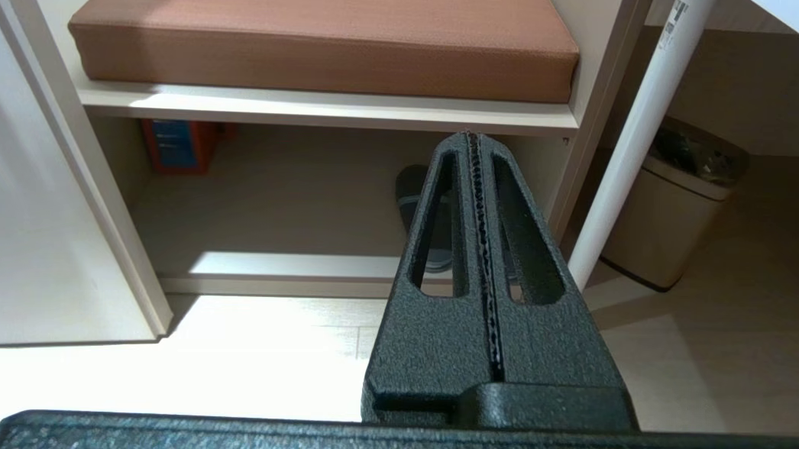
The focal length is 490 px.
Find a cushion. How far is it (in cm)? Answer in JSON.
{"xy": [242, 7], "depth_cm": 66.8}
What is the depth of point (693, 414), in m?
0.809
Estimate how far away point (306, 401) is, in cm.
77.7
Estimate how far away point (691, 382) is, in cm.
84.9
